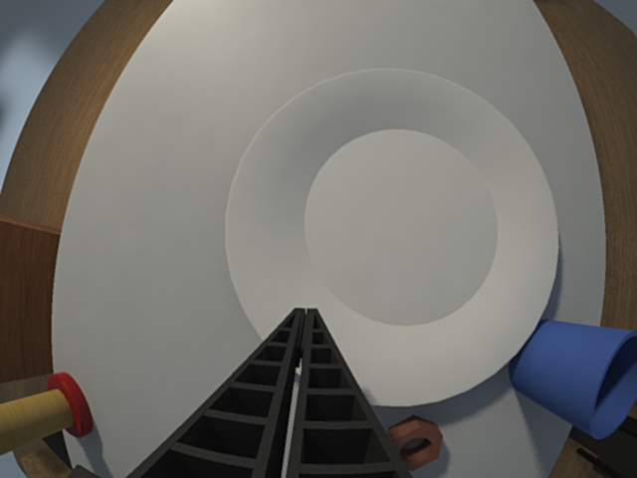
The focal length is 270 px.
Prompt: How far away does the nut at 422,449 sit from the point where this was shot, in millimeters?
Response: 152 mm

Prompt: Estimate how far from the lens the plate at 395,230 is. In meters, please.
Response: 0.19 m

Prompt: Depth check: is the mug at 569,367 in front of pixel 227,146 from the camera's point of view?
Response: yes

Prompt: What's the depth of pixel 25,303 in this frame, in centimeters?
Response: 61 cm

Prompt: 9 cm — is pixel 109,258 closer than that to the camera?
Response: no

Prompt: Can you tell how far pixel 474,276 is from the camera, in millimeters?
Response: 174 mm

